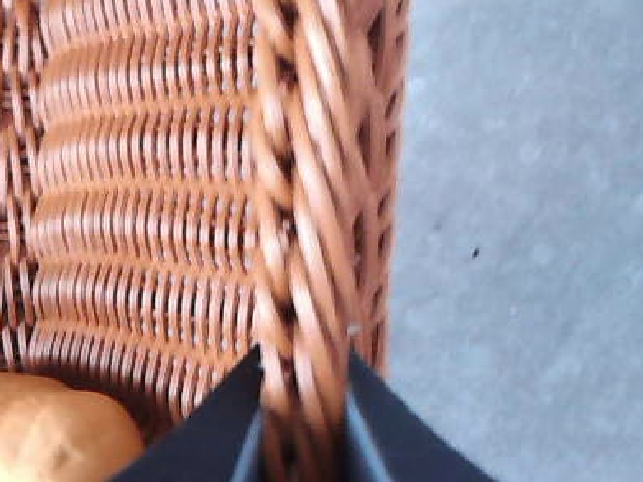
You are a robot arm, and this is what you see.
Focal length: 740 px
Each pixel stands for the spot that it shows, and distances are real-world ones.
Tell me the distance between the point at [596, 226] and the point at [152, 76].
around 249 millimeters
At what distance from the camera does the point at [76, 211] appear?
around 215 millimeters
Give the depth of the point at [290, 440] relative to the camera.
around 107 millimeters
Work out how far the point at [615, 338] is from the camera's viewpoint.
around 356 millimeters
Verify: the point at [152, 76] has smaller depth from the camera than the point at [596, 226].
yes
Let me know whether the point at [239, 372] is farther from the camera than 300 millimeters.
no
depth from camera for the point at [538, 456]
around 358 millimeters
